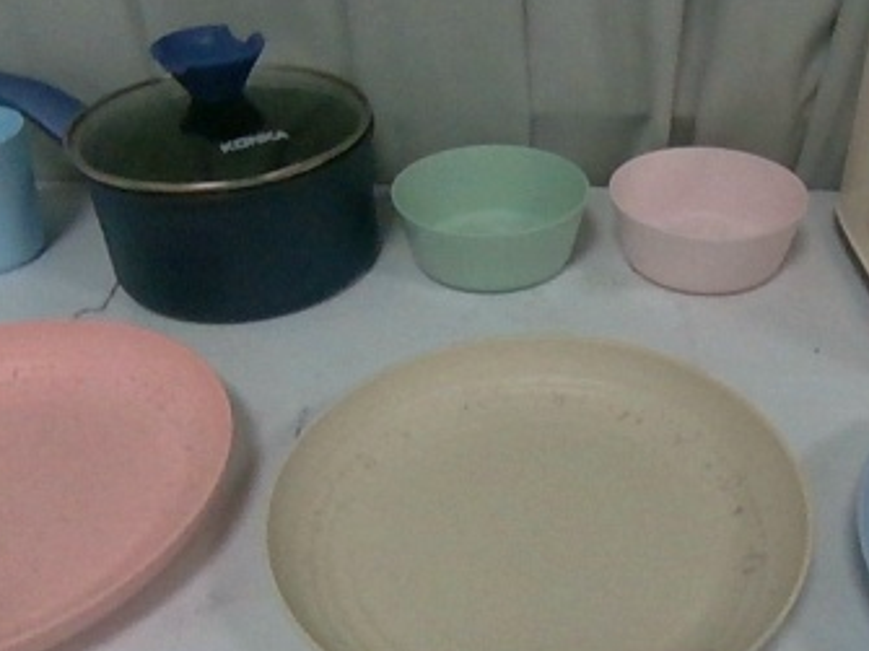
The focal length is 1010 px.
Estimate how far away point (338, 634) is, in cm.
38.3
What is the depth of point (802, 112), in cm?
65.3
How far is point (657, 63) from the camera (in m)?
0.627
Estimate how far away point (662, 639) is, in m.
0.393
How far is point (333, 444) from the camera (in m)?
0.461
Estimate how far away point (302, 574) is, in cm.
40.3
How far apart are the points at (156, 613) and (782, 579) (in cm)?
24.7
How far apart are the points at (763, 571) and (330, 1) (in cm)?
42.4
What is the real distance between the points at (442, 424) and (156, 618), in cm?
15.7
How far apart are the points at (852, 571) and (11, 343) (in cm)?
41.6
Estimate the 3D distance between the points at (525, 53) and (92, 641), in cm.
42.5
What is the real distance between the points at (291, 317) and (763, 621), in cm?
32.1
